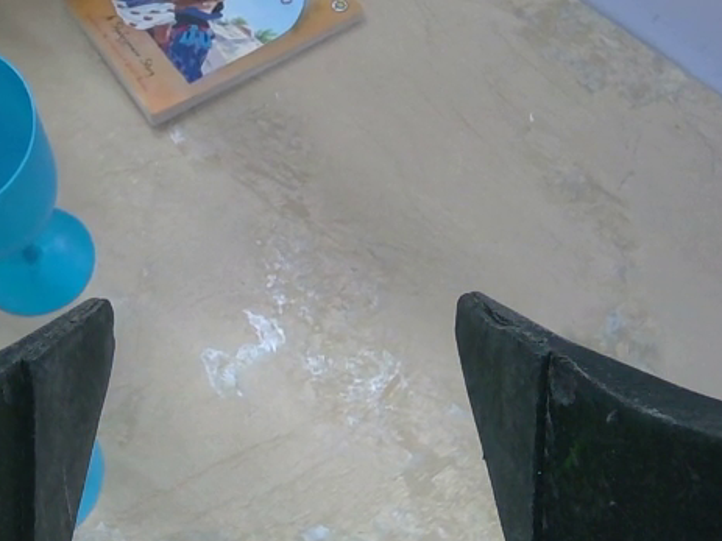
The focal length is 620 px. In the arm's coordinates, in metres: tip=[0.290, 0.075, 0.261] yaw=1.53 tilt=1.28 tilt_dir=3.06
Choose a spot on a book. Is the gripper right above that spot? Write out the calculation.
Book: pixel (195, 21)
Where the gripper would land: (224, 414)
Offset right in the picture: about -0.034 m
Offset up in the picture: about 0.290 m
Picture right, in the arm's axes = (cos(yaw), sin(yaw)) = (cos(1.53), sin(1.53)) = (0.041, 0.999)
Picture up, in the arm's axes = (-sin(yaw), cos(yaw)) = (-0.999, 0.041)
Move = offset right * picture right + offset up * picture up = -0.034 * (0.041, 0.999) + 0.290 * (-0.999, 0.041) = (-0.291, -0.022) m
Target = tip + move = (0.290, 0.075) + (-0.291, -0.022) = (-0.001, 0.053) m
Length of the move = sqrt((-0.291)^2 + (-0.022)^2) = 0.292 m
Lined up (within 0.02 m)? 0.292 >= 0.02, so no
